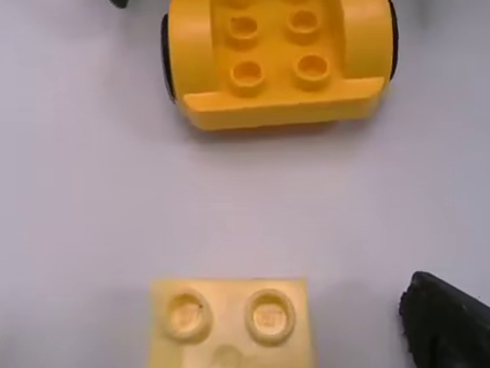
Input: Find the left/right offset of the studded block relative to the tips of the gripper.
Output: right 0.7cm
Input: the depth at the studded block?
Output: 8.5cm
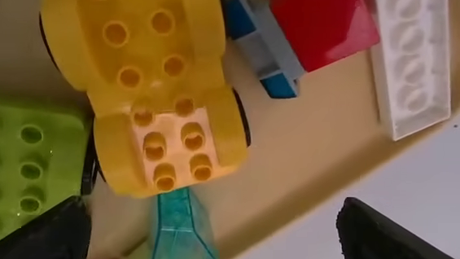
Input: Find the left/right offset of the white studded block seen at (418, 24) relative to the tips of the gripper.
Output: right 8.9cm
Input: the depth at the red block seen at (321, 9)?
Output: 11.5cm
